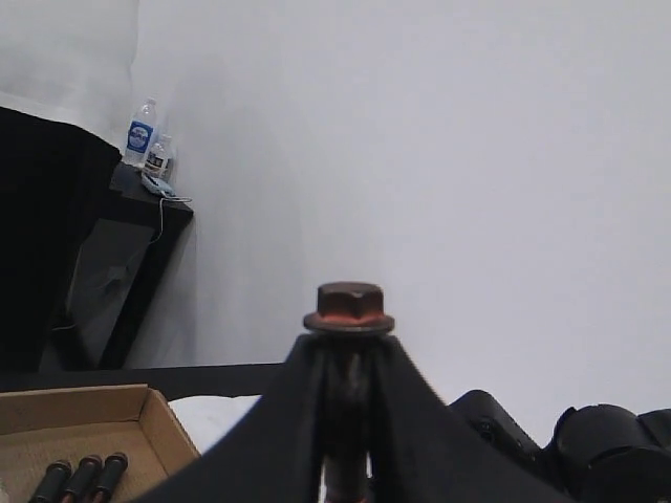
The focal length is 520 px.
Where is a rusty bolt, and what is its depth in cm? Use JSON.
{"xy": [350, 308], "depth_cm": 10.7}
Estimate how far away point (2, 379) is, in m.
0.533
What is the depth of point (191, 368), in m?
0.705
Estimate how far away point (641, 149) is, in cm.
66.4
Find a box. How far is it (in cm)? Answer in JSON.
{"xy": [49, 424], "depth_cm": 49.6}
